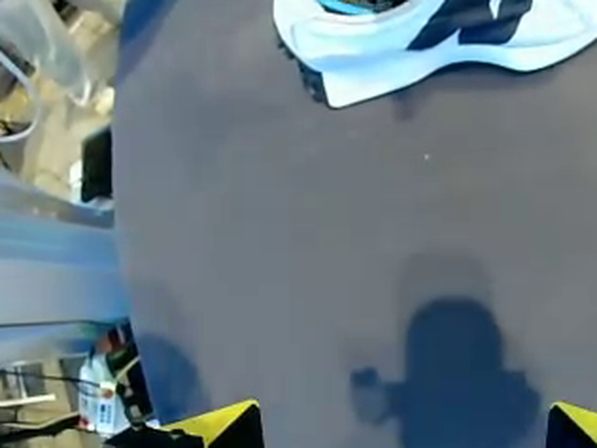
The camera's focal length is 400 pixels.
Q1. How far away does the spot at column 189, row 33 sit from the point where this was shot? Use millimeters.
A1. Approx. 396 mm.

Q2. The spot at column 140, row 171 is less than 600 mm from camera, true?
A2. Yes.

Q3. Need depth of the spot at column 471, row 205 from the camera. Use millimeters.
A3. Approx. 264 mm.

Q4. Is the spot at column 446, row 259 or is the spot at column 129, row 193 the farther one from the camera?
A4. The spot at column 129, row 193.

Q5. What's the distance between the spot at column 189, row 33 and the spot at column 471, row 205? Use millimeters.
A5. Approx. 345 mm.

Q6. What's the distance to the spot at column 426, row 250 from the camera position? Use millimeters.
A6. Approx. 272 mm.

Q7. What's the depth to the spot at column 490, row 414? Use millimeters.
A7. Approx. 236 mm.

